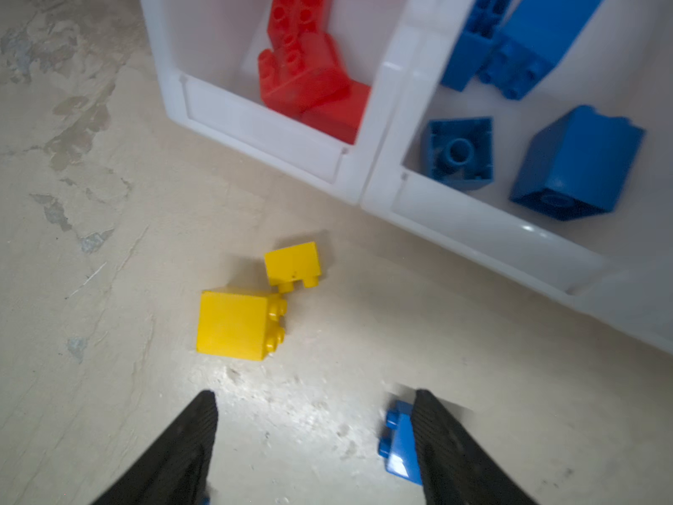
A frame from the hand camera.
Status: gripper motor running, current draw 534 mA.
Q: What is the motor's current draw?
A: The gripper motor is drawing 534 mA.
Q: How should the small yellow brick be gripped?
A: Gently, by two opposite flat sides
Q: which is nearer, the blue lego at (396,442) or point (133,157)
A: The blue lego at (396,442)
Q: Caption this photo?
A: Sorting toy bricks by color
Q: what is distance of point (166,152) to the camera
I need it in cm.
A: 18.8 centimetres
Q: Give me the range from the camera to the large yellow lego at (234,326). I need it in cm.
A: 15.0 centimetres
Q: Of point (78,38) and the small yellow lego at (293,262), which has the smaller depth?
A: The small yellow lego at (293,262)
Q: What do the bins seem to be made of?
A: White plastic
